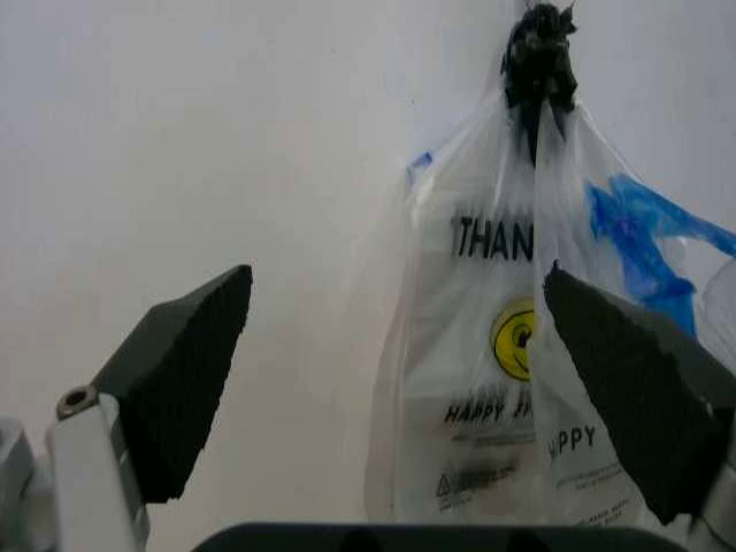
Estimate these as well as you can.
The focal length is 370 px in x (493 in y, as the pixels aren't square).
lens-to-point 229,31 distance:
0.352 m
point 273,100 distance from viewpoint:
0.369 m
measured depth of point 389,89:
0.389 m
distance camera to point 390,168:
0.401 m
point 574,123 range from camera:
0.401 m
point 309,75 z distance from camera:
0.372 m
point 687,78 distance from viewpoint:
0.457 m
